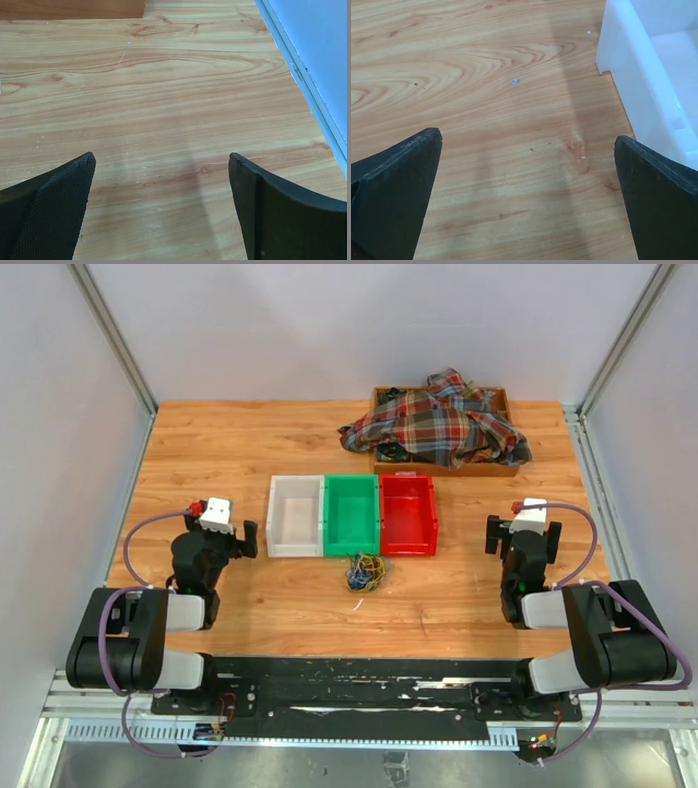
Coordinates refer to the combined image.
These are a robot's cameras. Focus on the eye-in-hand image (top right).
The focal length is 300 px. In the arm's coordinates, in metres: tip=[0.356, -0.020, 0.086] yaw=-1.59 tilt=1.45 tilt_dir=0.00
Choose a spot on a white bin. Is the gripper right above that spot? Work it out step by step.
White bin: at (619, 22)
Spot straight below the gripper: (538, 185)
Error right in the image ≈ 0.054 m
Error up in the image ≈ 0.075 m
Image right, in the arm's axes = (cos(yaw), sin(yaw)) = (cos(-1.59), sin(-1.59)) = (-0.019, -1.000)
Image up, in the arm's axes = (-sin(yaw), cos(yaw)) = (1.000, -0.019)
Move = error right × image right + error up × image up = 0.054 × (-0.019, -1.000) + 0.075 × (1.000, -0.019) = (0.074, -0.055) m
Goal = tip + move = (0.356, -0.020) + (0.074, -0.055) = (0.430, -0.075) m
Length of the move = √(0.074² + (-0.055)²) = 0.092 m
Lined up (within 0.02 m)? 0.092 ≥ 0.02, so no
